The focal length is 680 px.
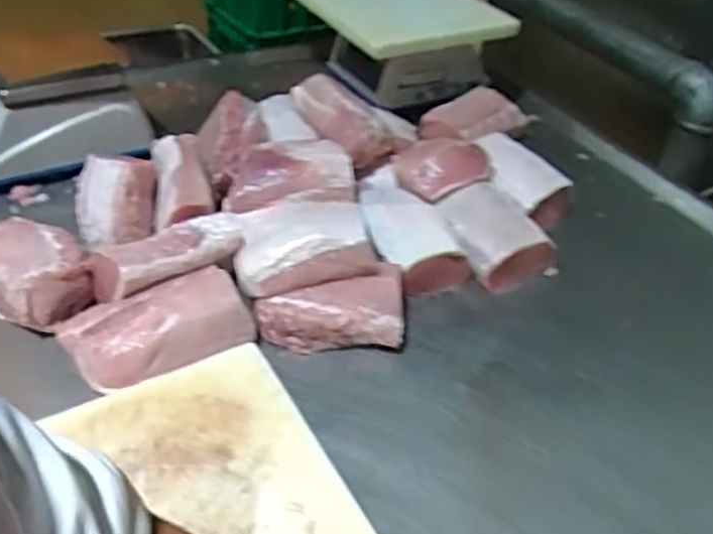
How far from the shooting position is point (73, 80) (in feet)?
3.587

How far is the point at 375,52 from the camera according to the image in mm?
1223

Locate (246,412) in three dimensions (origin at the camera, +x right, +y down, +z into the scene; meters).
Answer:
(-0.116, 0.154, 0.731)

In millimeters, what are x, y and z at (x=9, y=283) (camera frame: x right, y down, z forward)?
(-395, 19, 799)

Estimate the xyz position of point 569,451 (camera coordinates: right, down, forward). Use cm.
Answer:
(23.3, 20.3, 74.1)

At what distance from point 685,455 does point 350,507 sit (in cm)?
40.7

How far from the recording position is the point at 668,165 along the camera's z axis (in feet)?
6.670

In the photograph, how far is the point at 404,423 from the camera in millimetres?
762

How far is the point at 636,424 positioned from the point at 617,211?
0.479 meters

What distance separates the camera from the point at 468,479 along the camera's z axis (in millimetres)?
703

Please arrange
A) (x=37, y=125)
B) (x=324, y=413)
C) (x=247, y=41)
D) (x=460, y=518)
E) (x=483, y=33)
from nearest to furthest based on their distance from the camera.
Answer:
(x=460, y=518), (x=324, y=413), (x=37, y=125), (x=483, y=33), (x=247, y=41)

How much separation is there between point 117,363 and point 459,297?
1.465ft

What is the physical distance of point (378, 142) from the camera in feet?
3.385

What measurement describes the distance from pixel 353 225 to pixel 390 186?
0.224m

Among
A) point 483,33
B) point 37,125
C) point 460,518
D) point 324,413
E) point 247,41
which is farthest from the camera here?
point 247,41

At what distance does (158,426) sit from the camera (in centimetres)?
71.1

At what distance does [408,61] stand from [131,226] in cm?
64.7

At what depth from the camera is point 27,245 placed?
0.845 meters

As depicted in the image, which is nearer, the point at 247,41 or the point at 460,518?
the point at 460,518

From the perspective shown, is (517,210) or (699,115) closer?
(517,210)

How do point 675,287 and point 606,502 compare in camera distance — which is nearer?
point 606,502

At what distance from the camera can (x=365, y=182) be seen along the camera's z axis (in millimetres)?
1036

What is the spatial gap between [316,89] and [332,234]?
0.398m
